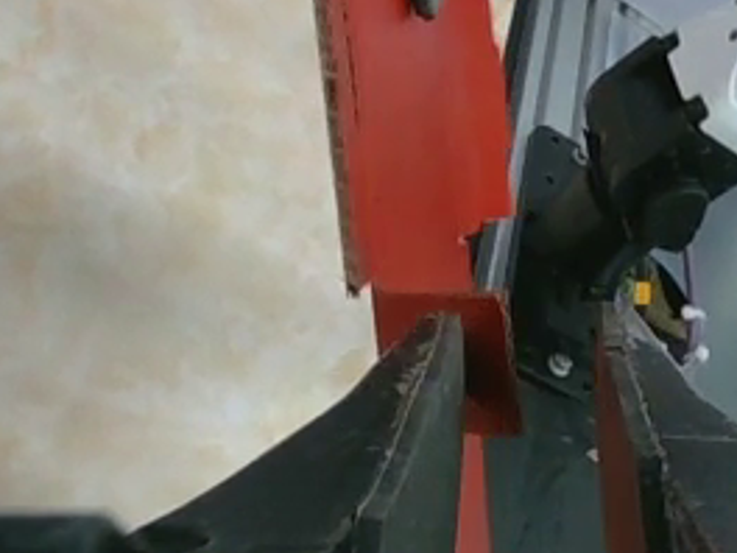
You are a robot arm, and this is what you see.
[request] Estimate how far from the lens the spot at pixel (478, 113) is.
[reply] About 278 mm.
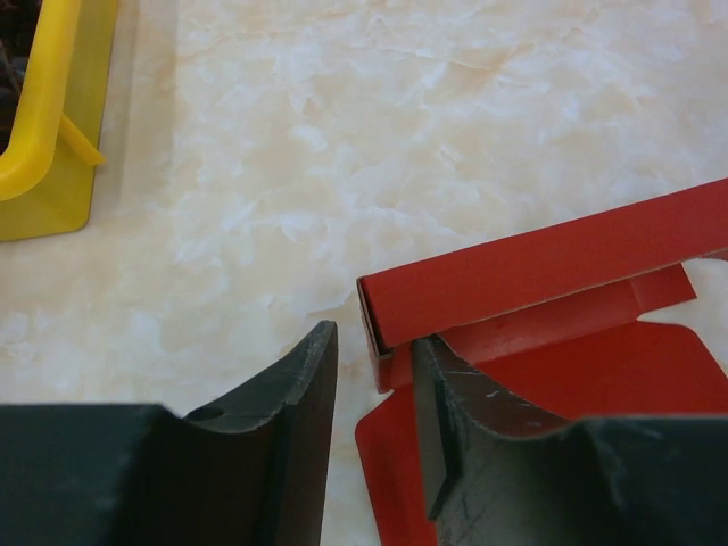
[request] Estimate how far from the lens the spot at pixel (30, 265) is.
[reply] About 228 mm.
